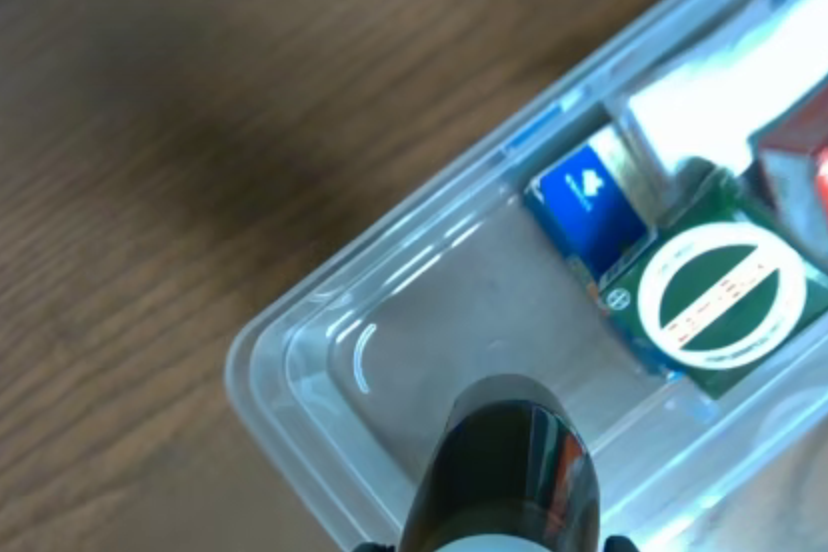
Is the green Zam-Buk box more than 3.8 cm in width? Write 1 for yes and 0 for no.
Answer: 1
Tell me the distance between the camera and the green Zam-Buk box. Use a full sentence.
Answer: Looking through the camera, the green Zam-Buk box is about 23.2 cm away.
